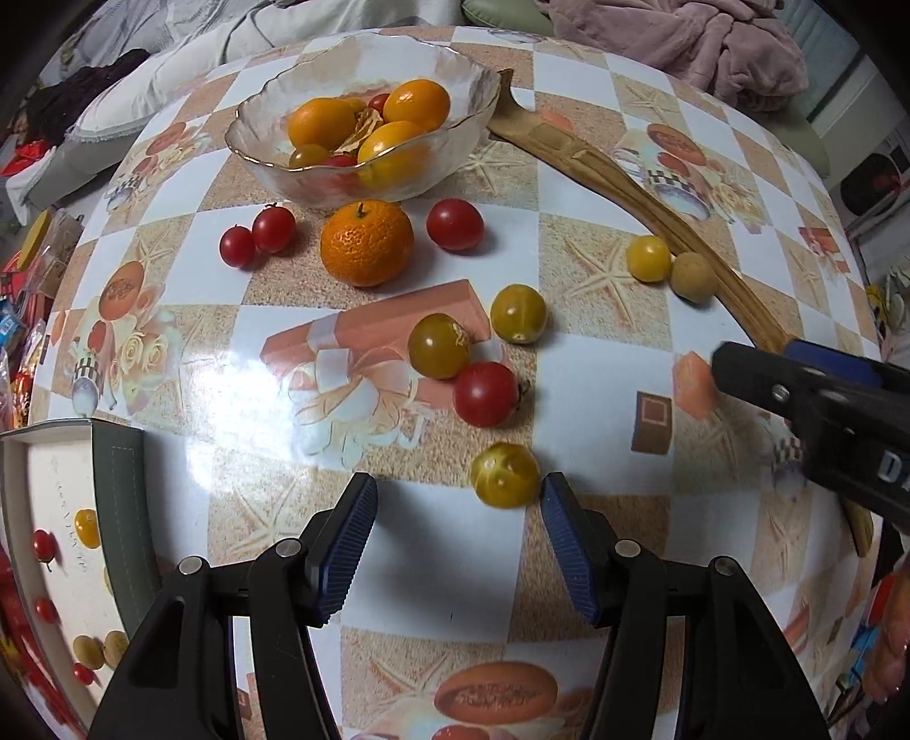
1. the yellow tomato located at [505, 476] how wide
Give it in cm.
About 2.4 cm
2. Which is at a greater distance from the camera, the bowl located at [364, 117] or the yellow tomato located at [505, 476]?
The bowl
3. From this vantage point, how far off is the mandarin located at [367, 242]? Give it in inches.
About 4.5 in
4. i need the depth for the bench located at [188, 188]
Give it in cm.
About 15.4 cm
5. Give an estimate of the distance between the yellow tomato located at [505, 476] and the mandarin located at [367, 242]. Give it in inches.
About 3.7 in
